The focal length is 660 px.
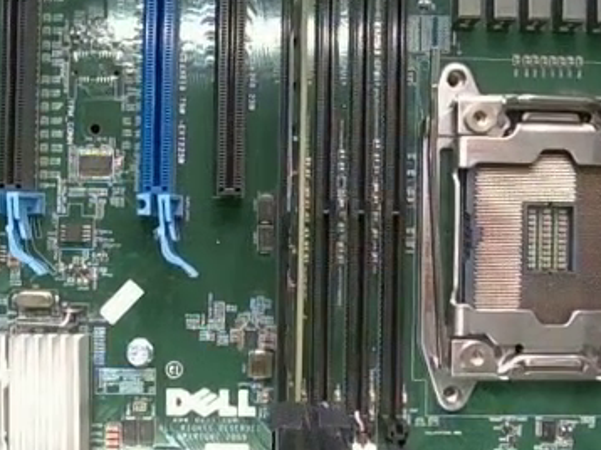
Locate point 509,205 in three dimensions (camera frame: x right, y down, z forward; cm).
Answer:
(6.2, -0.6, 19.9)

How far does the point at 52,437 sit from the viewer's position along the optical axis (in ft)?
0.60

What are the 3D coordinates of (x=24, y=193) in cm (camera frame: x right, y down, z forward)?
(-7.6, -0.9, 17.9)

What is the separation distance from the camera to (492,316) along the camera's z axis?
0.20 meters

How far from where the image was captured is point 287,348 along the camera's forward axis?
194 millimetres

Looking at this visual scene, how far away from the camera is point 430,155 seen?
0.18m

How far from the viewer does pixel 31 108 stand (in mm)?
189

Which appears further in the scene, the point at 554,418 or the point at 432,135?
the point at 554,418

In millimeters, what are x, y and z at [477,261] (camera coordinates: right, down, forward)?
(52, 11, 198)

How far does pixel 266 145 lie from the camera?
0.20m

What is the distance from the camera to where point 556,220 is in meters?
0.20

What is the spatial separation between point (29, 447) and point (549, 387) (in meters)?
0.15

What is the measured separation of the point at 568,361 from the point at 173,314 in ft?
0.38

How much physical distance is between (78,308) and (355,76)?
0.11 metres

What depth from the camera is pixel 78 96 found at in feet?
0.63

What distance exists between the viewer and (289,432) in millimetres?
138

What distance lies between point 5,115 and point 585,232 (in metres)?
0.17

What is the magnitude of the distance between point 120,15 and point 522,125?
123mm

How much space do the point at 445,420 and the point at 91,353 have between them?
0.352 feet
